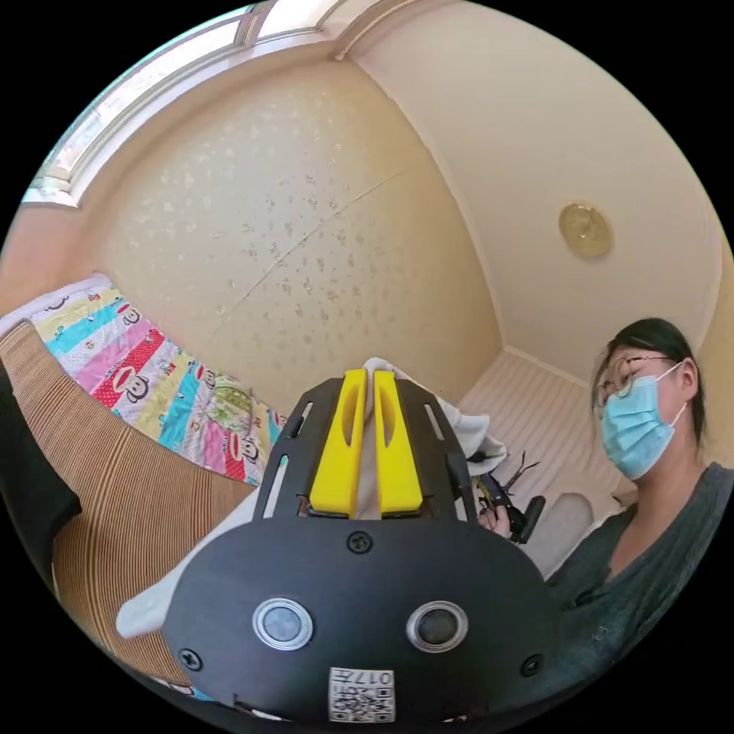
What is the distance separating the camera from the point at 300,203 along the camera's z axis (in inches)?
45.69

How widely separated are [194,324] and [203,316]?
83 millimetres

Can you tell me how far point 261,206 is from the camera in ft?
3.42

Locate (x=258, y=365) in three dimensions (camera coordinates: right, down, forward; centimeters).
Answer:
(-83.6, -5.2, 144.5)

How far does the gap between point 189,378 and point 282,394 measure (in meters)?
0.74

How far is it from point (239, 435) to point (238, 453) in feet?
0.45

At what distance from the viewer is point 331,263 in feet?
4.73

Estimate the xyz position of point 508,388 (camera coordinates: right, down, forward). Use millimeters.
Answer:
(1951, 214, 2670)

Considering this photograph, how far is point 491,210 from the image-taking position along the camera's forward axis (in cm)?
158.3

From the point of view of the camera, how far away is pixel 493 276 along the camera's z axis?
88.41 inches

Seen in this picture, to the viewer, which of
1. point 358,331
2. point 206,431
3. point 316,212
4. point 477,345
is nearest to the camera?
point 206,431

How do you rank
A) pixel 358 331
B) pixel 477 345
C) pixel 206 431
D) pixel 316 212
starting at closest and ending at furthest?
pixel 206 431, pixel 316 212, pixel 358 331, pixel 477 345

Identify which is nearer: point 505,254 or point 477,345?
point 505,254

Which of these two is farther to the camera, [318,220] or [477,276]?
[477,276]

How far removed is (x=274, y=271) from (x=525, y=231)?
2.30 metres

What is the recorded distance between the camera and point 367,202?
136.8 cm

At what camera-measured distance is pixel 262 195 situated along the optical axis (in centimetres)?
101.4

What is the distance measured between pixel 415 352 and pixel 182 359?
2014mm

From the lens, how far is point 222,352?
127.1cm

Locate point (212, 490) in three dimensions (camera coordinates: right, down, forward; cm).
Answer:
(-65.5, 48.3, 65.2)

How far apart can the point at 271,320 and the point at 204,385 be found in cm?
63.3

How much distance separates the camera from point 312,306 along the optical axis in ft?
4.90
